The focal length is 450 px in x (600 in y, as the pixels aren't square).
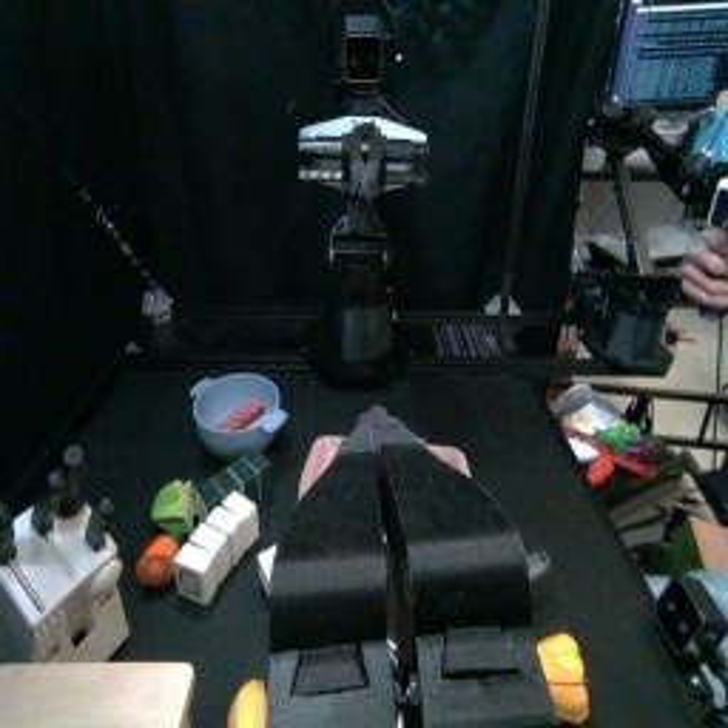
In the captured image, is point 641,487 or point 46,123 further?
point 641,487

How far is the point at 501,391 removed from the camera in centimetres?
73.4

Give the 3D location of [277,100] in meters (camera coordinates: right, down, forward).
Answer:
(-0.159, -0.361, 0.802)

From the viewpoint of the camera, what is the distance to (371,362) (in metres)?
0.737

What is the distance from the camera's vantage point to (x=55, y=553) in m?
0.336

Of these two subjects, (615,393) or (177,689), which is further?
(615,393)

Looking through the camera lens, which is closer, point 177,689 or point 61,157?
point 177,689

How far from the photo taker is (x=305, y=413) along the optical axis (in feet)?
2.213

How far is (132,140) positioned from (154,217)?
11.0 cm

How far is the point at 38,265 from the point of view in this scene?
56.8 centimetres

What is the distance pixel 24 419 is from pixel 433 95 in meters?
0.739

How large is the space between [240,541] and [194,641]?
8.3 cm

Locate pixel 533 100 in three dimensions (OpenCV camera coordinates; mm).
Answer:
(304, -363, 803)

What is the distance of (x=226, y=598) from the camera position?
1.485 feet

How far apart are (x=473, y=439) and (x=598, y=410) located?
0.533m

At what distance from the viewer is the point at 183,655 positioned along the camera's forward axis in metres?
0.409

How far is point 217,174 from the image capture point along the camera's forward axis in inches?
32.90

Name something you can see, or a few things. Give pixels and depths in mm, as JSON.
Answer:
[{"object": "egg sushi", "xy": [211, 544], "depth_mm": 447}]
